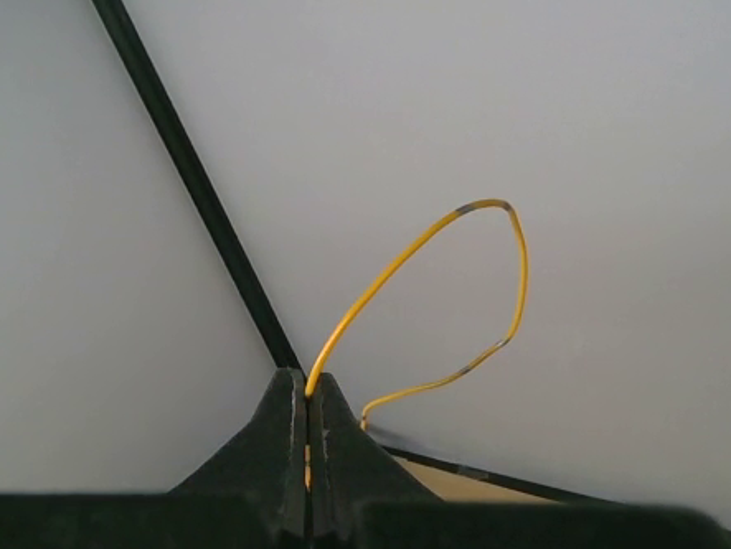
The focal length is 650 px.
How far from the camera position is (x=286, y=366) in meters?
1.24

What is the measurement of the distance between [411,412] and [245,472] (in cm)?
101.7

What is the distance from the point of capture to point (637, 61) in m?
0.55

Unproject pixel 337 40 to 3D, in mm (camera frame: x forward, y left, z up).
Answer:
(744, 33, 264)

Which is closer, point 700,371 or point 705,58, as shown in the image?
point 705,58

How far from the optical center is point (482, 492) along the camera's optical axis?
37.15 inches

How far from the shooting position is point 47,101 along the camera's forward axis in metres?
0.93

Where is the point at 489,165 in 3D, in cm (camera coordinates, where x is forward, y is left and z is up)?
(70.3, -13.0, 11.5)

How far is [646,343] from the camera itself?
2.297ft

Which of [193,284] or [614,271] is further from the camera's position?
[193,284]

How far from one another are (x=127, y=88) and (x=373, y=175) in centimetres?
47.1

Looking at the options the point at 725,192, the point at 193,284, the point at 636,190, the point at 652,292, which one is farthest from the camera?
the point at 193,284

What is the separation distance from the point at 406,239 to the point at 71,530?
0.82 metres

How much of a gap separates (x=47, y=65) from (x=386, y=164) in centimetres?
53.4

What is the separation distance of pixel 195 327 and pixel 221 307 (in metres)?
0.07

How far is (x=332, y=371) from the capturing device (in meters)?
1.18

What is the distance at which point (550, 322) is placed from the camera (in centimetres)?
77.0

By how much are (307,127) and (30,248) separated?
436 millimetres

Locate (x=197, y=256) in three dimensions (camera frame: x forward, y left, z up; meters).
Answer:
(1.119, 0.294, 0.031)

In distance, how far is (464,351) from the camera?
901mm

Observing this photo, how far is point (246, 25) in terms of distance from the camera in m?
0.83

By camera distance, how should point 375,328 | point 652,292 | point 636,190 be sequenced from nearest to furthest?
1. point 636,190
2. point 652,292
3. point 375,328

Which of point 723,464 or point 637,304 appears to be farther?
point 723,464
